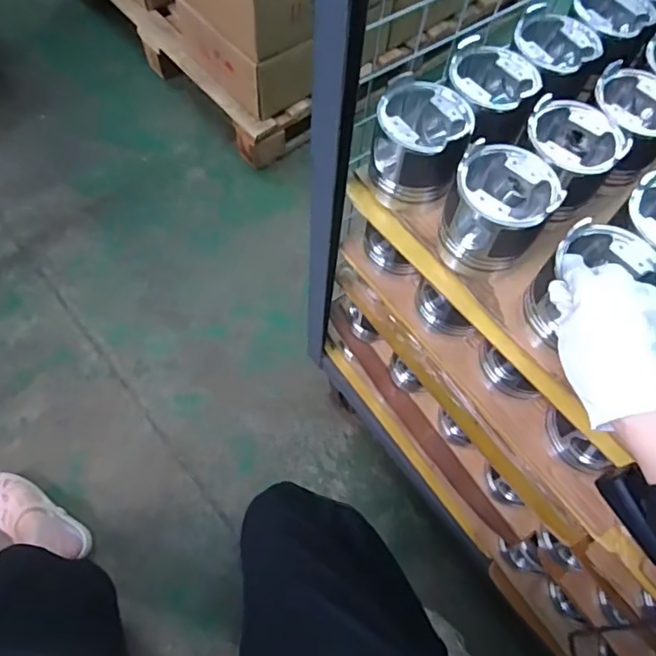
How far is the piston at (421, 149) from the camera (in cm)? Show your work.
Endpoints: (421, 80), (421, 203)
Actual size ≈ 13.5 cm
Apparent size = 203 - 80 = 123 px
Focal length ≈ 530 px
Depth = focal length · actual size / apparent size = 530 · 13.5 / 123 = 58.2 cm
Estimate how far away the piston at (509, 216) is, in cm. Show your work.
Endpoints: (499, 144), (499, 270)
Actual size ≈ 13.2 cm
Apparent size = 270 - 144 = 126 px
Depth = focal length · actual size / apparent size = 530 · 13.2 / 126 = 55.5 cm
